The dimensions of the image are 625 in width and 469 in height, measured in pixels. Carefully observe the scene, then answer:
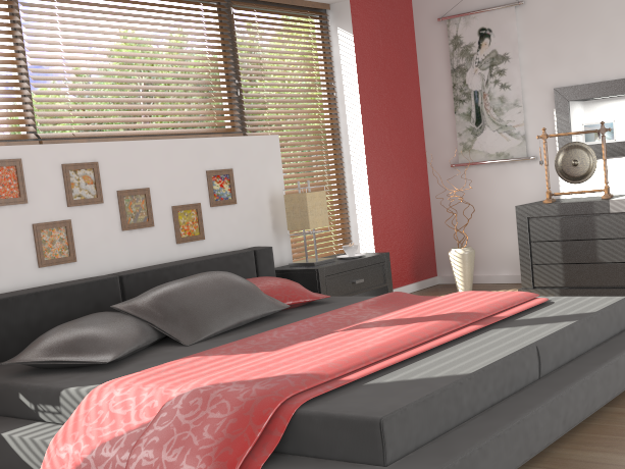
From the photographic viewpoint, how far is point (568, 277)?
18.8ft

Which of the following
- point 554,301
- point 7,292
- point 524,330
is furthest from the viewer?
point 7,292

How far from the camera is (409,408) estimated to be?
238 cm

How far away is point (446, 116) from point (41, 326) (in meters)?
3.79

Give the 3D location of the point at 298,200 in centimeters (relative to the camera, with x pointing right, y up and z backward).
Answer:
(-8, 20, -526)

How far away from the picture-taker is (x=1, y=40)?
443 cm

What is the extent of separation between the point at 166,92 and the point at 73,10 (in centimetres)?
70

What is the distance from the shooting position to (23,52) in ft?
15.0

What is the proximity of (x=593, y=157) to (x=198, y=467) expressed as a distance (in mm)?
4157

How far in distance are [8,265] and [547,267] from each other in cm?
334

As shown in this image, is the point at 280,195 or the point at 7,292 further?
the point at 280,195

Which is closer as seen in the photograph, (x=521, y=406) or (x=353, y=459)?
(x=353, y=459)

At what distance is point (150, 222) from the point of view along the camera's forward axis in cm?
470

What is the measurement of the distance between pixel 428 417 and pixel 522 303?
4.49 ft

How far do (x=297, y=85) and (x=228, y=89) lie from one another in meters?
0.65

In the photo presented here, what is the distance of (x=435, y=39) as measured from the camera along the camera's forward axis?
267 inches

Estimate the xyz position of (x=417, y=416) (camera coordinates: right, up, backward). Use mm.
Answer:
(283, -491, -2405)

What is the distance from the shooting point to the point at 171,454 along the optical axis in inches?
98.4

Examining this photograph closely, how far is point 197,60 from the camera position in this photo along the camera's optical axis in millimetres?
5481

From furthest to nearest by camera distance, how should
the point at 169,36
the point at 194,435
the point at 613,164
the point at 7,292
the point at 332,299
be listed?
1. the point at 613,164
2. the point at 169,36
3. the point at 332,299
4. the point at 7,292
5. the point at 194,435

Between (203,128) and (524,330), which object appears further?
(203,128)

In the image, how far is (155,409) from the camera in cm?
275

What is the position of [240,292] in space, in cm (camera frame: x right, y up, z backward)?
(-32, -26, -408)
